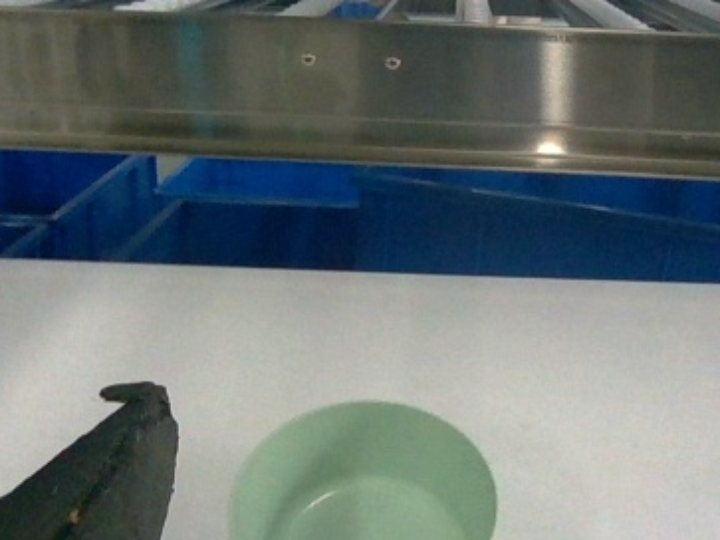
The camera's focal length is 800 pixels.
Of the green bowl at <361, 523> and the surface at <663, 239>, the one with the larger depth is the surface at <663, 239>.
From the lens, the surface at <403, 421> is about 15.9 inches away.
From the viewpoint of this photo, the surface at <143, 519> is 3.7 inches away.
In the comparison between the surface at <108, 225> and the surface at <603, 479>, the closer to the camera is the surface at <603, 479>.
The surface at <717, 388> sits 19.0 inches from the camera.
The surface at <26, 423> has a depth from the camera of 18.4 inches.
